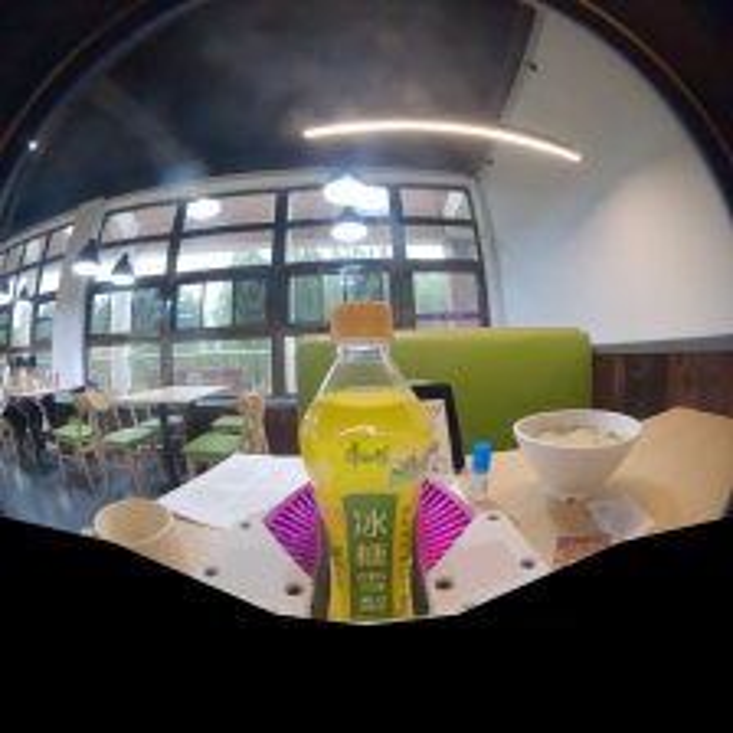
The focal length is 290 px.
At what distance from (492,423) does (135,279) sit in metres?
4.000

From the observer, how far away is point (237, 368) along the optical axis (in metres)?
2.898

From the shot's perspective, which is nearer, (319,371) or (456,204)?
(319,371)

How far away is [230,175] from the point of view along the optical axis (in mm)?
2618

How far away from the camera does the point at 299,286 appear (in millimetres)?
2921

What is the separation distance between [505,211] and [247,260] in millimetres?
2795

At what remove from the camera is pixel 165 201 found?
8.405 ft

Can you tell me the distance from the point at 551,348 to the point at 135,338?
4007 millimetres

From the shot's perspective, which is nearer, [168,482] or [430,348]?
[430,348]

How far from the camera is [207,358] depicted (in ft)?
9.395

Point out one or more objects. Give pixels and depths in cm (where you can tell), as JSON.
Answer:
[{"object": "yellow-labelled bottle", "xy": [368, 459]}, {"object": "small cup", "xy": [135, 525]}, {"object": "tabletop", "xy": [672, 476]}, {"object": "white bowl", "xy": [577, 449], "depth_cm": 23.9}]

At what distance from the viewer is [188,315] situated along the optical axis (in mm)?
2832

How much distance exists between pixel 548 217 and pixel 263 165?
10.091 ft

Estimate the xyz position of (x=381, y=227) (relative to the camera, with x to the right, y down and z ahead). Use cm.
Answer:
(14.4, -154.0, 294.6)

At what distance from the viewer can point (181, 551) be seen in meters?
0.156

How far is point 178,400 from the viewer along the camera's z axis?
4.904ft

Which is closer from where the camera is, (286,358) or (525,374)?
(525,374)

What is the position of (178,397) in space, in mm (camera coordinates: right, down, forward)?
(-1248, 215, 1567)
